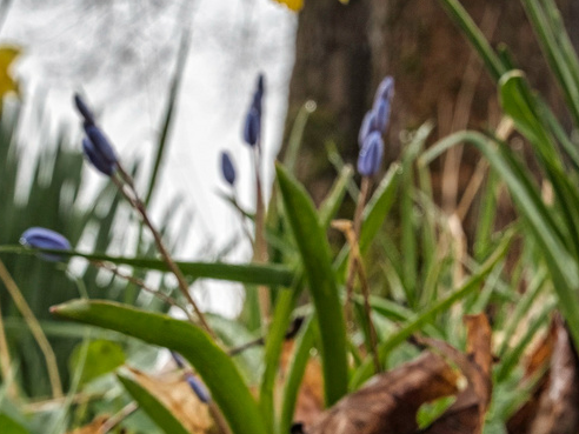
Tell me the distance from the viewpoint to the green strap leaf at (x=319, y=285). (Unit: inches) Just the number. 10.0
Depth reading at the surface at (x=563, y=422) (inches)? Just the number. 12.3
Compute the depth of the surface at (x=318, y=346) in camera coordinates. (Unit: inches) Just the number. 10.7
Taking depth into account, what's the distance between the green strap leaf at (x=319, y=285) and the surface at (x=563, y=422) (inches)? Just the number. 3.8
